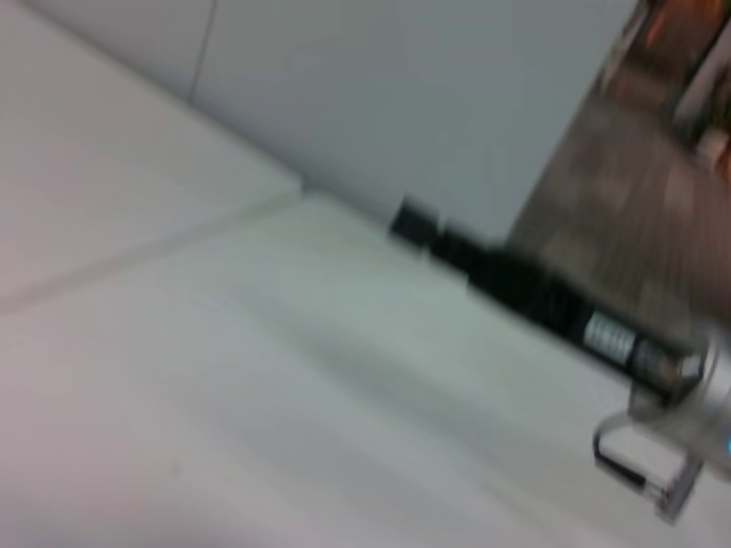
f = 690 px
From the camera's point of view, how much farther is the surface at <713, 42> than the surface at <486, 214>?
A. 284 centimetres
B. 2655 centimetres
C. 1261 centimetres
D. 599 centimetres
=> D
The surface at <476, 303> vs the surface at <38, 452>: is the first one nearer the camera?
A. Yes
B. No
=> B
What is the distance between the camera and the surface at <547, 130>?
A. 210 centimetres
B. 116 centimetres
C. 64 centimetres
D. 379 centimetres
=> C
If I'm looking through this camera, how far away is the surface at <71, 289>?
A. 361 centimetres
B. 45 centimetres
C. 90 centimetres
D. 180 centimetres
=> B
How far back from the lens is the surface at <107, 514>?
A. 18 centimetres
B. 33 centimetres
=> B
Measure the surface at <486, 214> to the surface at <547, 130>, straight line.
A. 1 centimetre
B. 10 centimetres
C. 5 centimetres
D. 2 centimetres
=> B
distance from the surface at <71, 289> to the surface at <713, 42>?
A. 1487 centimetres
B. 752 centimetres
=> B
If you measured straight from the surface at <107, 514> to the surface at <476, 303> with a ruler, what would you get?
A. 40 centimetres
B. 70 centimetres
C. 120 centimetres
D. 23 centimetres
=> A
